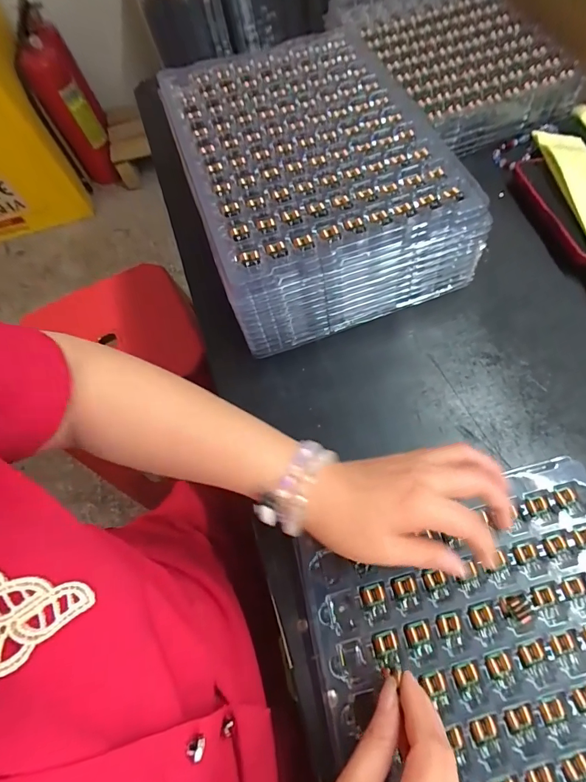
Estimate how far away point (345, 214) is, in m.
0.399
